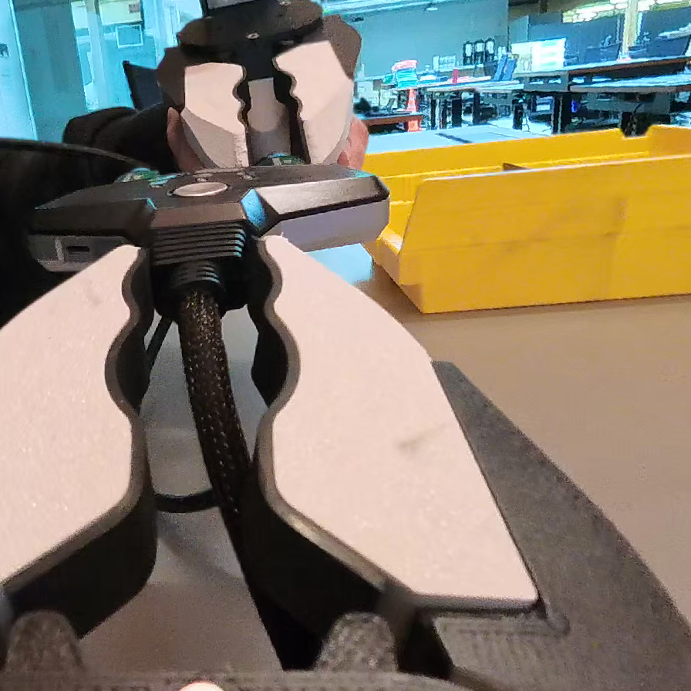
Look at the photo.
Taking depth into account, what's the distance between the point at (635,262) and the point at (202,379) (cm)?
44.0 cm
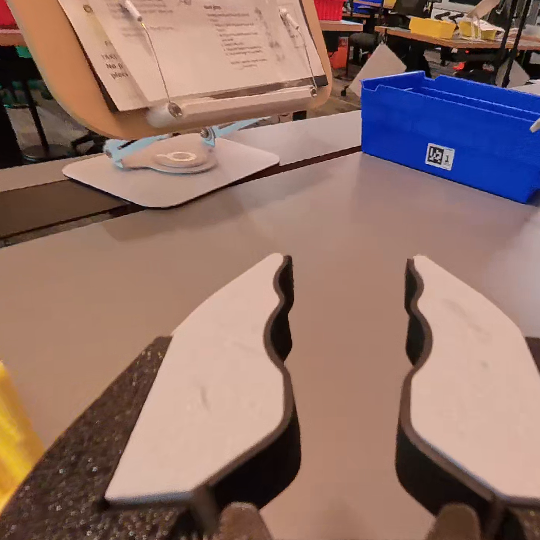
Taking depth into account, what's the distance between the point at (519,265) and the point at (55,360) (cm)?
39.9 cm
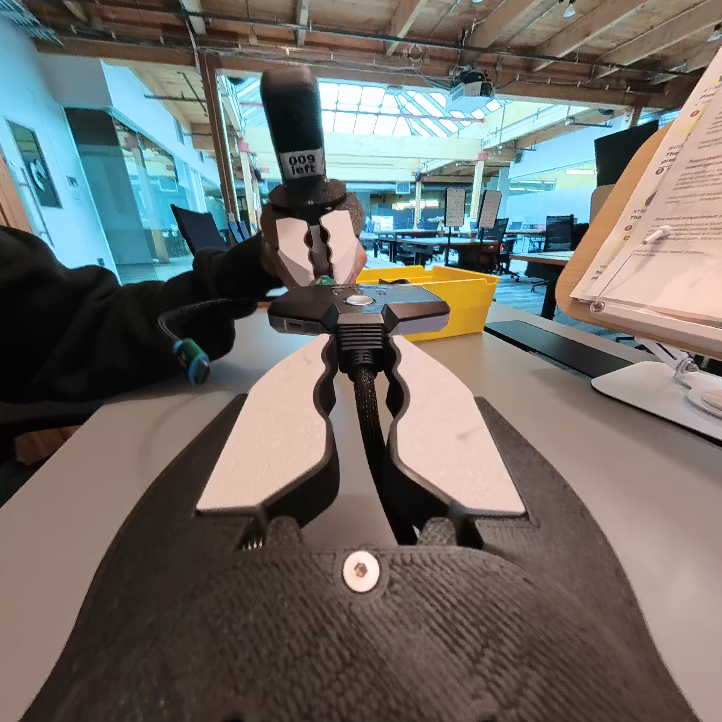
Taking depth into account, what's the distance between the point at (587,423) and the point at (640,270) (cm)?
16.2 cm
